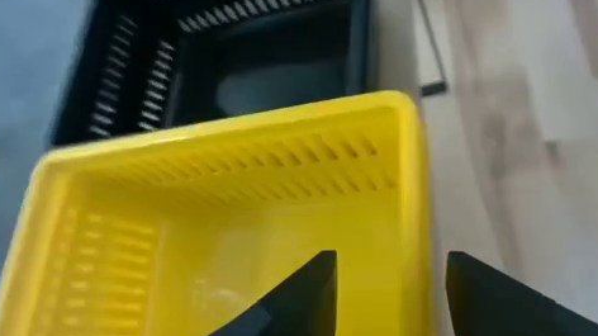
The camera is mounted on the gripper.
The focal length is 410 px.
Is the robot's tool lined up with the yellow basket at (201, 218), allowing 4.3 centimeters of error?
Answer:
no
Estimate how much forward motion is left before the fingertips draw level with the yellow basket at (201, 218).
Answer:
97 millimeters
